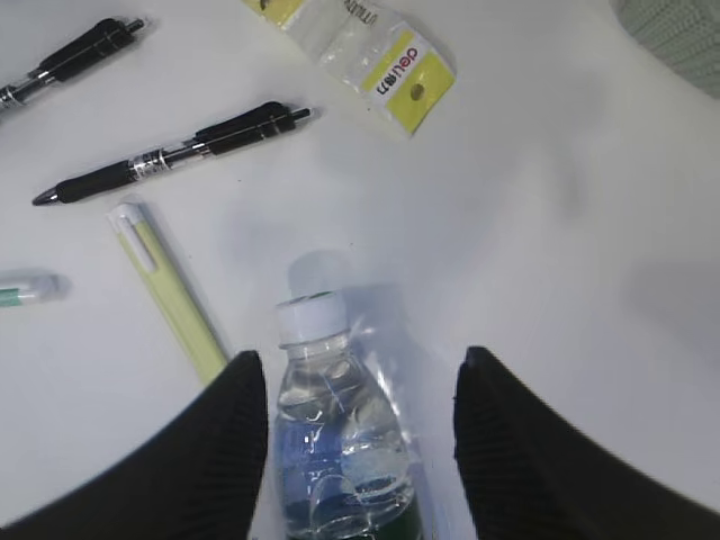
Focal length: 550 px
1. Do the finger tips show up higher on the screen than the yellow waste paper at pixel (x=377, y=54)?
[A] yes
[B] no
B
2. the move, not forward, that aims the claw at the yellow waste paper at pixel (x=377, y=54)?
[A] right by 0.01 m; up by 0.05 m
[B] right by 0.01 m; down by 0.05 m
A
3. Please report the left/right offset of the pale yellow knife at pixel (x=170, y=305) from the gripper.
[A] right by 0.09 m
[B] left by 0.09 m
B
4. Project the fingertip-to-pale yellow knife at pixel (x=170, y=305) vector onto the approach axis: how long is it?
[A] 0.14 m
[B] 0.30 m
A
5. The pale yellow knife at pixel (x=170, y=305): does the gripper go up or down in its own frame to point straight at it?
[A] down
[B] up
A
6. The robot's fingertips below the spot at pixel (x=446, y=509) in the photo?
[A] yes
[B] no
B
